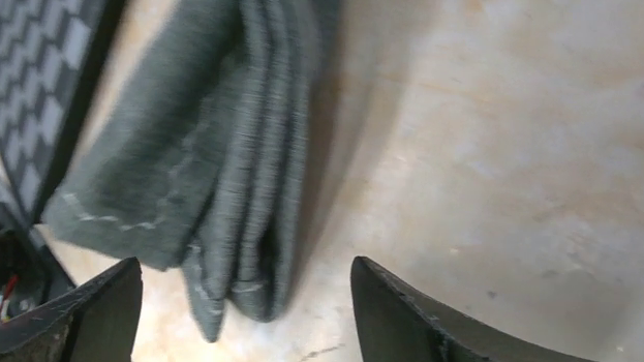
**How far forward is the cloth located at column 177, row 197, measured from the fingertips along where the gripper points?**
Roughly 6.3 cm

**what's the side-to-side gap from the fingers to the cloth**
Left 3.5 cm

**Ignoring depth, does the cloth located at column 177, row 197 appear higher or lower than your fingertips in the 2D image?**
Higher

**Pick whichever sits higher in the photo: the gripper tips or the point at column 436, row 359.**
The gripper tips

